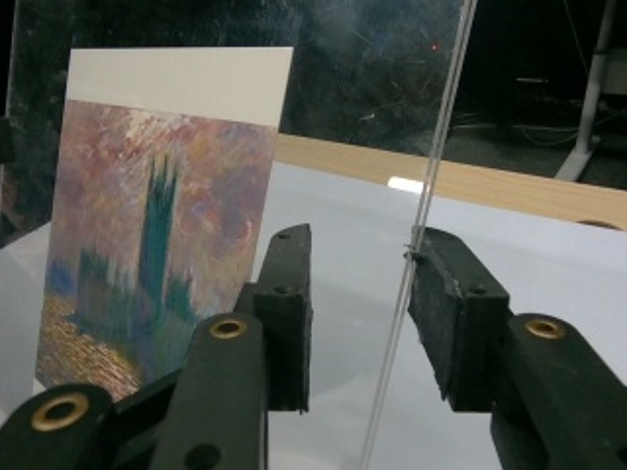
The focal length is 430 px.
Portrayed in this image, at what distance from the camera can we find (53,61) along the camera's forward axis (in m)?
0.20

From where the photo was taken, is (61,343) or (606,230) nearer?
(61,343)

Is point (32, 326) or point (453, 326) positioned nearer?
point (453, 326)

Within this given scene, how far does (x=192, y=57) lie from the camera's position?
15.3 centimetres

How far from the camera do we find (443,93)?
88mm

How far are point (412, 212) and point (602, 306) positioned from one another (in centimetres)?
26.8

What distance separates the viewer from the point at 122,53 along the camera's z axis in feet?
0.58

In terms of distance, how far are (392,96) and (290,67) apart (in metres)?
0.04

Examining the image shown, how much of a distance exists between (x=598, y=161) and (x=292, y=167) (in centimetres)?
178.9

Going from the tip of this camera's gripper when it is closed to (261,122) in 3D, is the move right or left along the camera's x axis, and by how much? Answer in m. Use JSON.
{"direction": "left", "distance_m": 0.027}

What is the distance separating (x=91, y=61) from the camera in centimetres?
19.0

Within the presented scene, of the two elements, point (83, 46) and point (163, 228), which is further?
point (83, 46)

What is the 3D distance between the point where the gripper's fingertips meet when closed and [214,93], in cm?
7.7

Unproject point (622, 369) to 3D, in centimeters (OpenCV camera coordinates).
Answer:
(18.6, 8.1, 24.9)

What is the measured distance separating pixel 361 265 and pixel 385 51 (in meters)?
0.05

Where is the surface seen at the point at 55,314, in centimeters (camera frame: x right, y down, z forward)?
(-11.9, 3.7, 20.0)

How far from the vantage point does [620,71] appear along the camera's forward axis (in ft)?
4.37

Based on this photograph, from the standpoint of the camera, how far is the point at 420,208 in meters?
0.09

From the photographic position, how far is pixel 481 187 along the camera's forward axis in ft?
1.51

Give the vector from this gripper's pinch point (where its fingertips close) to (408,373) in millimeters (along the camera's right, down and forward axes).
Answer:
(50, 84, 164)

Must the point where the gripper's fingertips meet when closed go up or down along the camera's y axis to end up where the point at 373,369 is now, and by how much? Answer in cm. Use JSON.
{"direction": "down", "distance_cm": 2.5}

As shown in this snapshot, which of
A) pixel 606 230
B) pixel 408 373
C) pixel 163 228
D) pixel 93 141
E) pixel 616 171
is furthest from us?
pixel 616 171

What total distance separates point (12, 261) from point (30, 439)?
20.4 centimetres

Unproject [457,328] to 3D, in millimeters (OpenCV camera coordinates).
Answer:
(26, 17, 76)

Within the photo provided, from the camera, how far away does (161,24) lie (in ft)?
0.54

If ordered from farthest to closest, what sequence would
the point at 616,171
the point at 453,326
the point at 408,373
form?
the point at 616,171, the point at 408,373, the point at 453,326

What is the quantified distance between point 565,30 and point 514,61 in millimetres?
204
